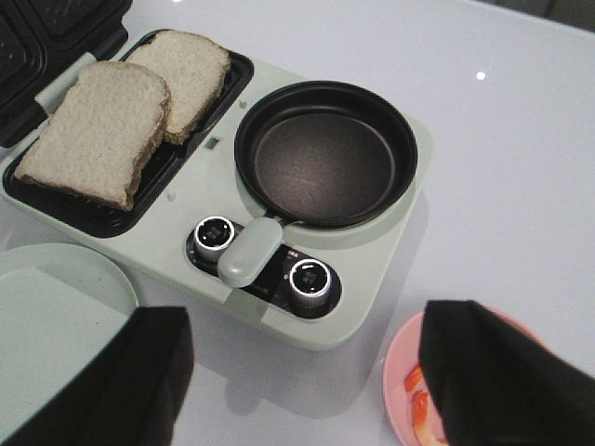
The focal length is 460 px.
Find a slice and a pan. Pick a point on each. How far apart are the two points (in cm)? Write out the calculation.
Slice: at (104, 132), depth ~ 40.2 cm
Pan: at (327, 150), depth ~ 43.5 cm
Difference in the image plane ~ 19.8 cm
Depth difference = 43.5 - 40.2 = 3.3 cm
Total distance = sqrt(difference in the image plane**2 + depth difference**2) = sqrt(19.8**2 + 3.3**2) = 20.1 cm
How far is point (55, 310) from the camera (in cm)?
39.8
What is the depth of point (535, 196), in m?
0.49
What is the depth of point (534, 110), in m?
0.55
